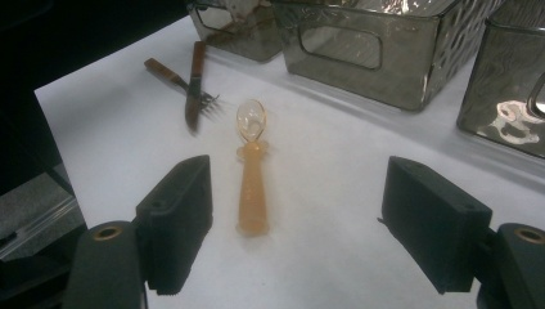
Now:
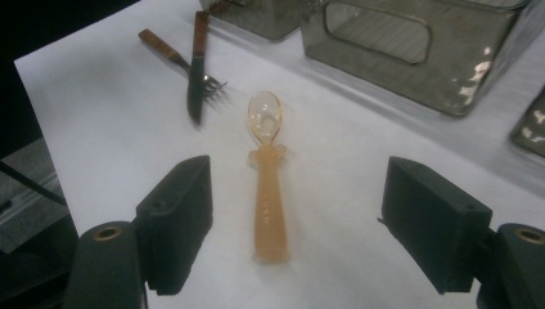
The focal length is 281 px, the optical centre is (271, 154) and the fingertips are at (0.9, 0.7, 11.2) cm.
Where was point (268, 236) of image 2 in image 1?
[249, 209]
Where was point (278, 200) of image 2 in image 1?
[260, 185]
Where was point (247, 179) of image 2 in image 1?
[235, 171]
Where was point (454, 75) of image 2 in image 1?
[407, 77]
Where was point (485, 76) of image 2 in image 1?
[429, 75]
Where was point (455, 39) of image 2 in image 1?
[400, 46]
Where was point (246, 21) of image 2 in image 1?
[237, 47]
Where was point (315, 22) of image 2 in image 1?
[294, 43]
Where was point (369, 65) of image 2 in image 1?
[341, 75]
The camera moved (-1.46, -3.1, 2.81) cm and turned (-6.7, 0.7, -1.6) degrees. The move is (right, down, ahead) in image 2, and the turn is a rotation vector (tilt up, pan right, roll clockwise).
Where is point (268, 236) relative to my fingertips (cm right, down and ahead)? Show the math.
In image 1: (249, 209)
Lens distortion: small
With the camera's turn undone = (249, 209) rotated by (6.7, -0.7, 1.6) degrees = (245, 175)
Shift in y = 175 - 236 = -61 px
Pixels from centre = 175 - 154 = 21 px
Depth = (focal length × move down - pixels from centre × move ahead) / shift = (281 × (-3.1) - 21 × 2.81) / (-61) = (-871.1 - 59.01) / (-61) = -930.11 / (-61) = 15.2 cm
Right of the camera = (x - centre x) × depth / focal length = (268 - 271) × 15.2 / 281 = -0.2 cm
Down from the camera = (y - centre y) × depth / focal length = (236 - 154) × 15.2 / 281 = 4.4 cm
From the fingertips = (right, down, depth) - fingertips = (-0.2, 4.4, 15.2) - (0.9, 0.7, 11.2) = (-1.1, 3.7, 4.0) cm
Between the fingers? no
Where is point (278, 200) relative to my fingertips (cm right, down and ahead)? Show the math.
In image 1: (260, 185)
Lens distortion: small
With the camera's turn undone = (260, 185) rotated by (6.7, -0.7, 1.6) degrees = (256, 152)
Shift in y = 152 - 200 = -48 px
Pixels from centre = 152 - 154 = -2 px
Depth = (focal length × move down - pixels from centre × move ahead) / shift = (281 × (-3.1) - (-2) × 2.81) / (-48) = (-871.1 - (-5.62)) / (-48) = -865.48 / (-48) = 18.0 cm
Right of the camera = (x - centre x) × depth / focal length = (278 - 271) × 18.0 / 281 = 0.4 cm
Down from the camera = (y - centre y) × depth / focal length = (200 - 154) × 18.0 / 281 = 2.9 cm
From the fingertips = (right, down, depth) - fingertips = (0.4, 2.9, 18.0) - (0.9, 0.7, 11.2) = (-0.5, 2.2, 6.8) cm
Between the fingers? no
